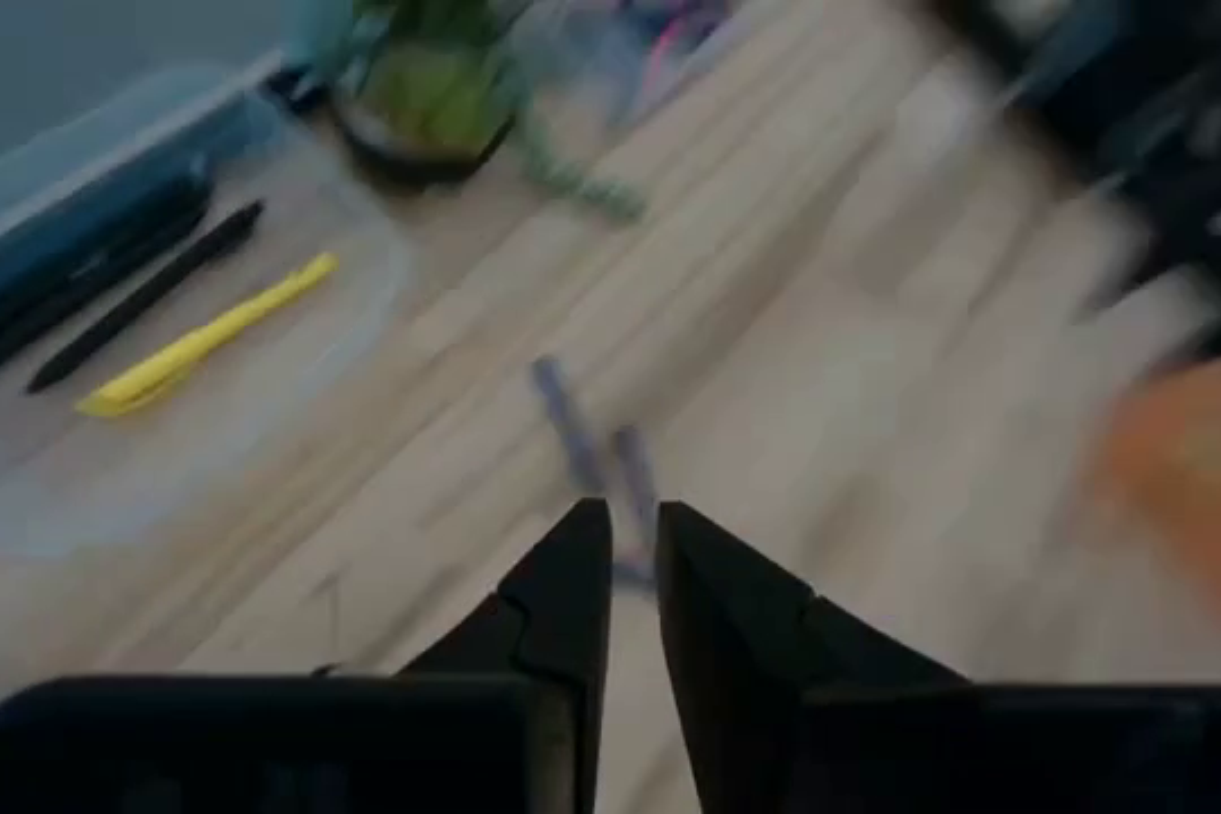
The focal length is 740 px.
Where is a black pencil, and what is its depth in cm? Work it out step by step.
Position in the image: (220, 240)
Edges: (27, 387), (262, 210)
Size in the image = sqrt((262 - 27)^2 + (387 - 210)^2) = 294 px
Actual size: about 13.9 cm
Depth = focal length * actual size / size in the image = 740 * 13.9 / 294 = 35.0 cm
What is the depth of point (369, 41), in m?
0.346
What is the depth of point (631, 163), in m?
0.476
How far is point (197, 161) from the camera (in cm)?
37.8
